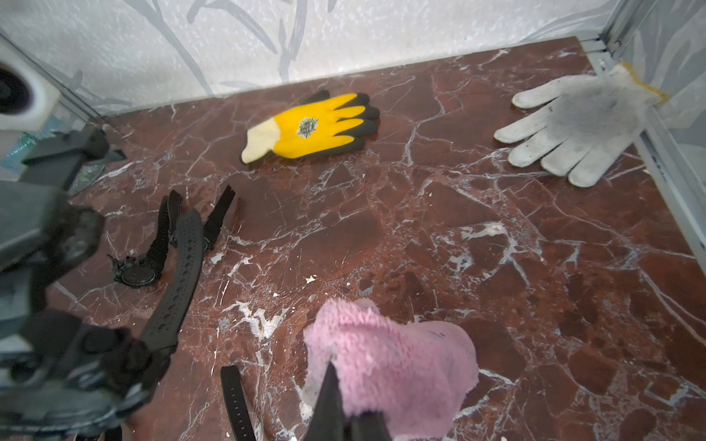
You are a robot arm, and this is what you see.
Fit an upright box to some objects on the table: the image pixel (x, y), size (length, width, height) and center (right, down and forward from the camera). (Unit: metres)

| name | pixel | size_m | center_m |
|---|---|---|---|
| black watch strap | [212, 226] | [0.098, 0.014, 0.033] | [-0.206, -0.004, 0.382] |

